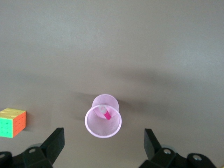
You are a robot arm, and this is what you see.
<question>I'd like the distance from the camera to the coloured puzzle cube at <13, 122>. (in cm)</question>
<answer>38 cm.</answer>
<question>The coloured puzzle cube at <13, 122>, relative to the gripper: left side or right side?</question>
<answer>Left.</answer>
